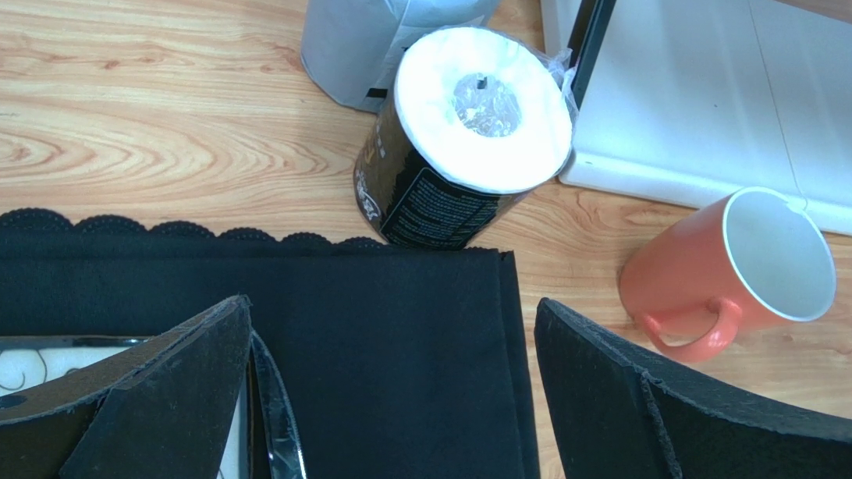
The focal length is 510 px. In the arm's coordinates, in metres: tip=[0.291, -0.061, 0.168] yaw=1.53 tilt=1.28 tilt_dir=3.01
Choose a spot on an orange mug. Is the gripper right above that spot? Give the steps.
Orange mug: pixel (729, 275)
Going straight down, the gripper lands at: (319, 380)
Error right in the image: about 0.210 m
Error up in the image: about 0.053 m
Image right, in the arm's axes = (cos(yaw), sin(yaw)) = (cos(1.53), sin(1.53)) = (0.041, 0.999)
Image up, in the arm's axes = (-sin(yaw), cos(yaw)) = (-0.999, 0.041)
Move = error right * image right + error up * image up = 0.210 * (0.041, 0.999) + 0.053 * (-0.999, 0.041) = (-0.044, 0.212) m
New position = tip + move = (0.291, -0.061) + (-0.044, 0.212) = (0.247, 0.151) m
Distance to move = sqrt((-0.044)^2 + 0.212^2) = 0.217 m
Lined up (within 0.02 m)? 0.217 >= 0.02, so no
